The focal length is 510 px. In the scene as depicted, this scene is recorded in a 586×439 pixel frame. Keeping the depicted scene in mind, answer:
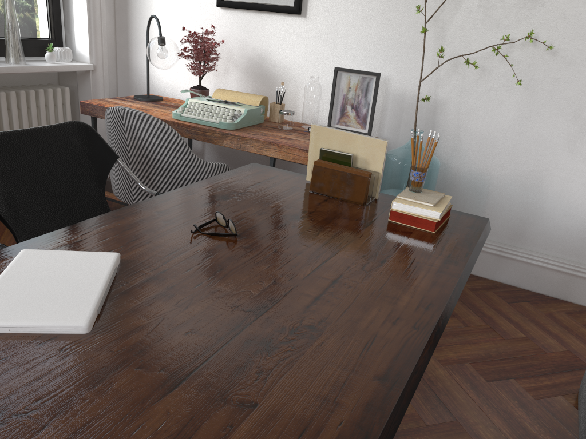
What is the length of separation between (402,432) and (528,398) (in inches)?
24.6

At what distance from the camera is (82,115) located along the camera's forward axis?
13.1ft

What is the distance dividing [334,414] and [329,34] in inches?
110

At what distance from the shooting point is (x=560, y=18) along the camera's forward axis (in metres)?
2.58

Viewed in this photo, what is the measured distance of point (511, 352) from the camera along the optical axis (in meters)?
2.39

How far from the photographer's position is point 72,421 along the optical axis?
76 cm

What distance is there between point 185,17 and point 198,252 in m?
2.82

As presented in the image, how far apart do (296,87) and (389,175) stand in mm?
992

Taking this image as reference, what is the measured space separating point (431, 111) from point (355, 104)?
455 mm

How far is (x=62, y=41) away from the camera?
3.84 m

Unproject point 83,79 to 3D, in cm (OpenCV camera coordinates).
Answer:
(-161, -116, 388)

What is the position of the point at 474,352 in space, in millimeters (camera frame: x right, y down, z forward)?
(841, 569, 2355)

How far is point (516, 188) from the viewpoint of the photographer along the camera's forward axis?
2.92 meters

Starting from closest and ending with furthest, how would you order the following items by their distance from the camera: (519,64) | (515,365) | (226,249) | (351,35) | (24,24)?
(226,249), (515,365), (519,64), (351,35), (24,24)

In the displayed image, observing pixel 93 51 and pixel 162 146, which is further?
pixel 93 51

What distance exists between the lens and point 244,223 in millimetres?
1555

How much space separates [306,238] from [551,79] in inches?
77.1

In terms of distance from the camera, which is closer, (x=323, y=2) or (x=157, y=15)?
(x=323, y=2)

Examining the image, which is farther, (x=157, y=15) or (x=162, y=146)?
(x=157, y=15)

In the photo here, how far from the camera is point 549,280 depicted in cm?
297

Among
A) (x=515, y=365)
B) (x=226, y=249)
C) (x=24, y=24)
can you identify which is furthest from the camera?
(x=24, y=24)

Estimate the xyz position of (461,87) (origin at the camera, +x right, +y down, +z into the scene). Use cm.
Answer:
(96, -82, 290)

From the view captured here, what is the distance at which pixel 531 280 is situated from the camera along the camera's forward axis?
302 centimetres
